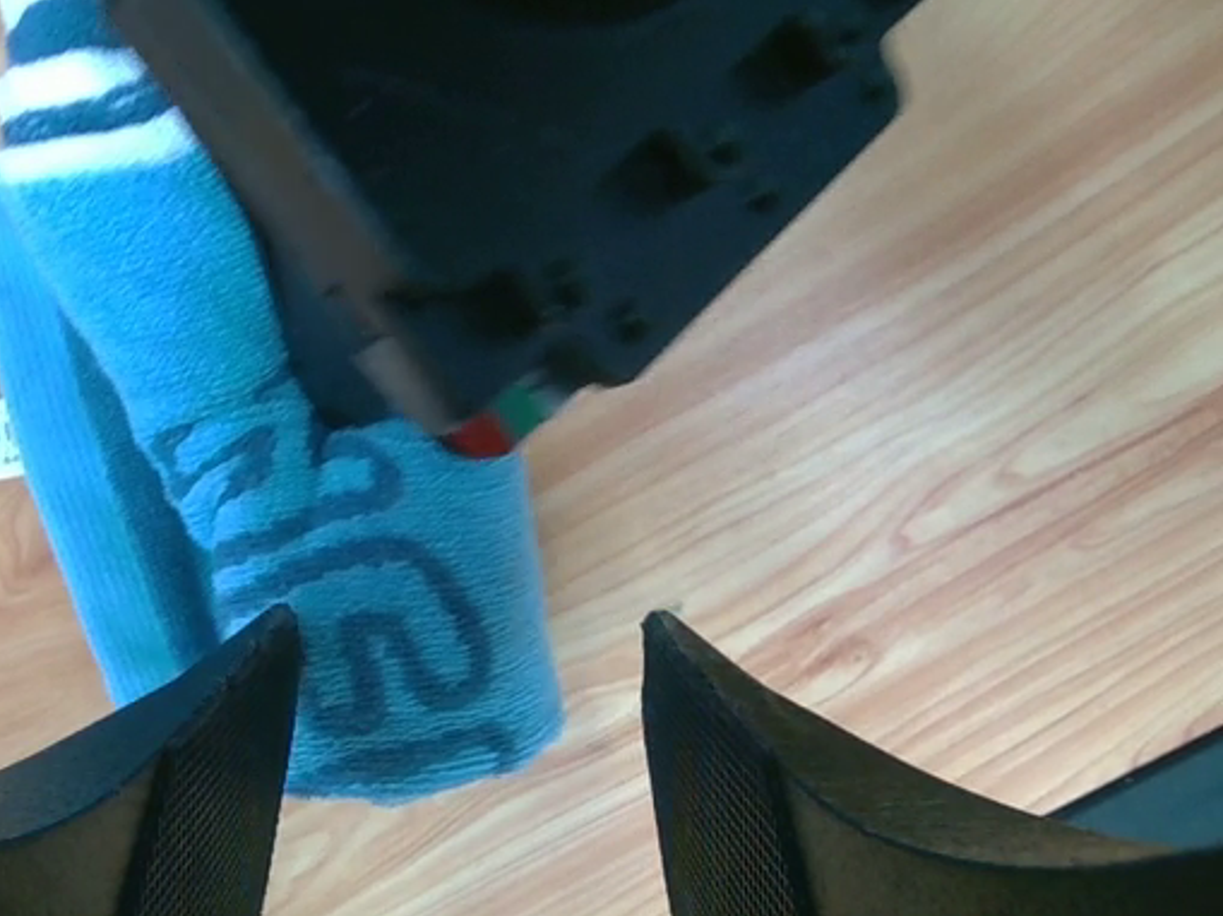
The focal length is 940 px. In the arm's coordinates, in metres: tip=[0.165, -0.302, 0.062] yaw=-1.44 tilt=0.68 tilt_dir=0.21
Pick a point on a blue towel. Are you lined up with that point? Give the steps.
Blue towel: pixel (203, 503)
Going straight down, the gripper lands at: (472, 636)
Gap right in the picture ≈ -0.046 m
Gap up in the picture ≈ 0.020 m
Picture right, in the arm's axes = (cos(yaw), sin(yaw)) = (cos(-1.44), sin(-1.44)) = (0.130, -0.991)
Picture up, in the arm's axes = (-sin(yaw), cos(yaw)) = (0.991, 0.130)
Move = gap right · picture right + gap up · picture up = -0.046 · (0.130, -0.991) + 0.020 · (0.991, 0.130) = (0.014, 0.048) m
Target = tip + move = (0.165, -0.302) + (0.014, 0.048) = (0.179, -0.254) m
Length of the move = √(0.014² + 0.048²) = 0.050 m
Lined up (within 0.02 m)? 0.050 ≥ 0.02, so no
